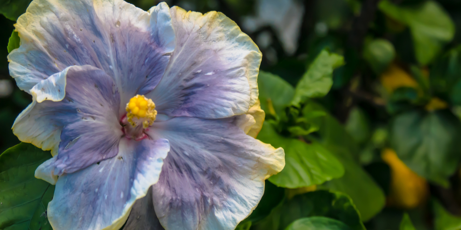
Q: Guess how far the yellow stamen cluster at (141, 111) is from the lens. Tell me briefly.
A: Around 7.9 inches.
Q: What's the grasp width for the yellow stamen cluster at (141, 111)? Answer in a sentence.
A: I'd say 0.6 inches.
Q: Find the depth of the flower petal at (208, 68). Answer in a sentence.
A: It's about 8.2 inches away.
